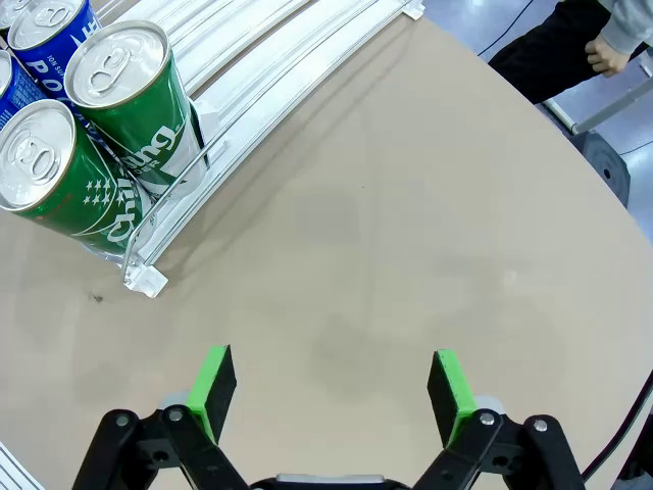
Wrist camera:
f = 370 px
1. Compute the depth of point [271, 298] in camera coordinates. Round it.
26 cm.
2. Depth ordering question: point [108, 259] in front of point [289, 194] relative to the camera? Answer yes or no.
Yes.
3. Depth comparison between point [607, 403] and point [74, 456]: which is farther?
Point [607, 403].
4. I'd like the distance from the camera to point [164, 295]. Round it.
25 cm.
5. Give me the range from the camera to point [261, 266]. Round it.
26 cm.
